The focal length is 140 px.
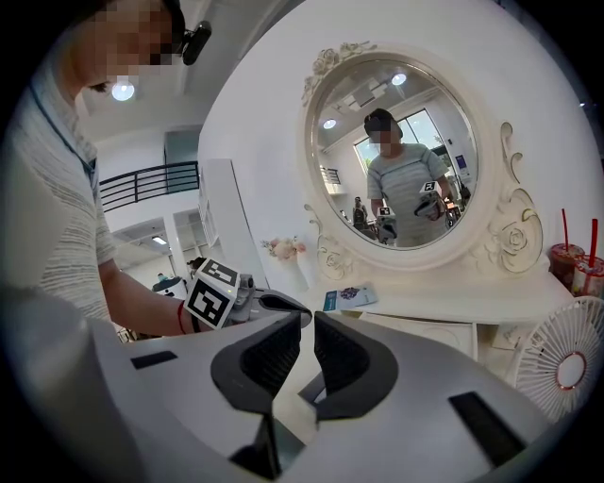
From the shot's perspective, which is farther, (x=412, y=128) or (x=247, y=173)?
(x=247, y=173)

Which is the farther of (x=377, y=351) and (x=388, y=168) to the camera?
(x=388, y=168)

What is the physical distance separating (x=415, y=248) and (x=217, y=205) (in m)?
1.241

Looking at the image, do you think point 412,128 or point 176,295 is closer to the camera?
point 412,128

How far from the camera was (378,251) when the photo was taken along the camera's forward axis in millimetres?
380

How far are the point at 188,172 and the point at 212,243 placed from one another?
3219 mm

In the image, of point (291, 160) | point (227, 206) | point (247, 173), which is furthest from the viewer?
point (227, 206)

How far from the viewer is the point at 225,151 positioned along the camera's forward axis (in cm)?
119.6

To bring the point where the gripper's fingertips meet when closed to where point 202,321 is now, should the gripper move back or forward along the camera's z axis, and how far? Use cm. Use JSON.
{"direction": "forward", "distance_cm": 5.2}

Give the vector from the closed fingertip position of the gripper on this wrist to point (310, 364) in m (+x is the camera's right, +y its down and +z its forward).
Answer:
(0.021, 0.260, 0.194)

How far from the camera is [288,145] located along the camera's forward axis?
56.4cm

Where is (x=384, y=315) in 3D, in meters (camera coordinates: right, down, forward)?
(0.189, 0.172, 0.289)

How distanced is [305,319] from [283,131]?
28.98 inches

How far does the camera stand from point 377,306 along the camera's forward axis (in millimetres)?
317

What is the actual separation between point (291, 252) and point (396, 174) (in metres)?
0.451

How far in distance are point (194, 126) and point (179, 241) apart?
362.5 cm

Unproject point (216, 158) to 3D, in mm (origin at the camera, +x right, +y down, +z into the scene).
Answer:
(-782, -748, 1046)

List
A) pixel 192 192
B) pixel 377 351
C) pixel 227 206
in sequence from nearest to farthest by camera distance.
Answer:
pixel 377 351
pixel 227 206
pixel 192 192

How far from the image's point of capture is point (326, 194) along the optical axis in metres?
0.479

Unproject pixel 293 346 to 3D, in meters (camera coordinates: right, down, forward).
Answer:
(-0.008, 0.076, 0.091)

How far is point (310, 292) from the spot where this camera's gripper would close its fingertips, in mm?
480

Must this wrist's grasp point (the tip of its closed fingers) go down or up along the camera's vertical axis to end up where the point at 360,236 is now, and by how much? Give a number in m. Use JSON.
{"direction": "up", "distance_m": 0.074}

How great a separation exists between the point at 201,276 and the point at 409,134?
51.9 cm

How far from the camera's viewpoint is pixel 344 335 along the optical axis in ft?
0.230

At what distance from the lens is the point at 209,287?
0.517ft

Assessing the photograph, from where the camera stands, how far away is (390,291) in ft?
1.157

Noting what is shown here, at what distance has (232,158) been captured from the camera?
1085 mm
